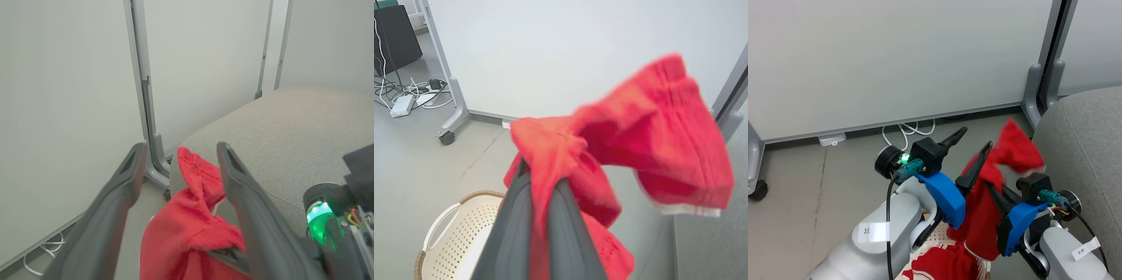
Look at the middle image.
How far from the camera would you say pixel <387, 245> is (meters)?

I'd say 0.483 meters.

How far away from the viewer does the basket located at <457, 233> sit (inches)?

Around 17.0 inches.

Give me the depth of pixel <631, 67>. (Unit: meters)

The camera is 0.591 meters from pixel <631, 67>.

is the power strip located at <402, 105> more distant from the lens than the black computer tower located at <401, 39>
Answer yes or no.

No.

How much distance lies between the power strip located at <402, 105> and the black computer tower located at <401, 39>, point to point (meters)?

The distance is about 1.028 meters.

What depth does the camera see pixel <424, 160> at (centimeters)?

72.7 centimeters or so.

